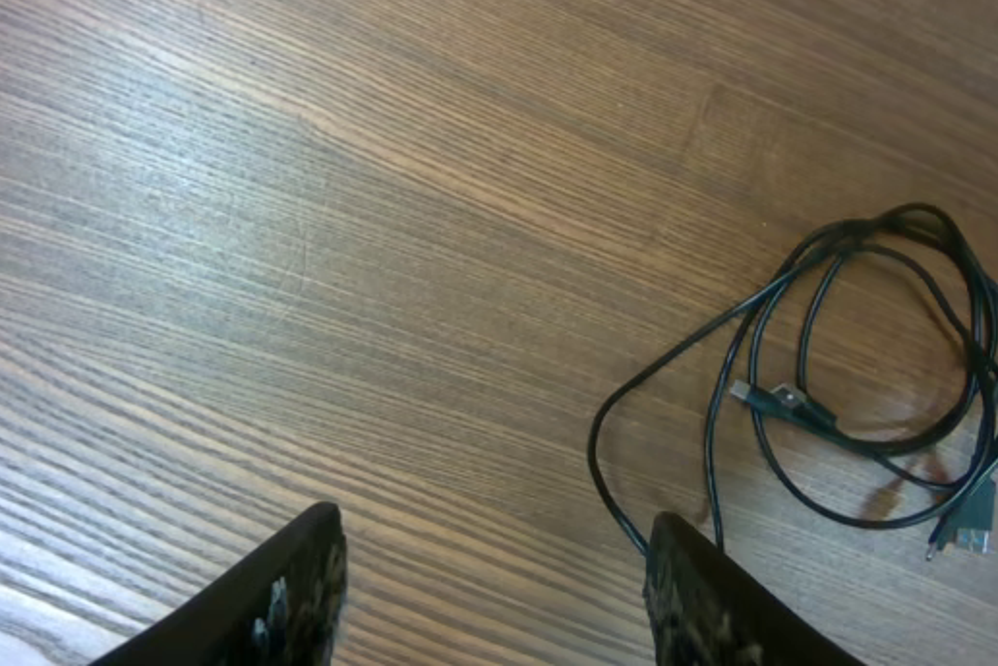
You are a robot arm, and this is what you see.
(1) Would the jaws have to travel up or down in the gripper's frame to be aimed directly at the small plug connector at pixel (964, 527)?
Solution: down
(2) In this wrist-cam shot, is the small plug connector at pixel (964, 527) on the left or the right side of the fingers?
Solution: right
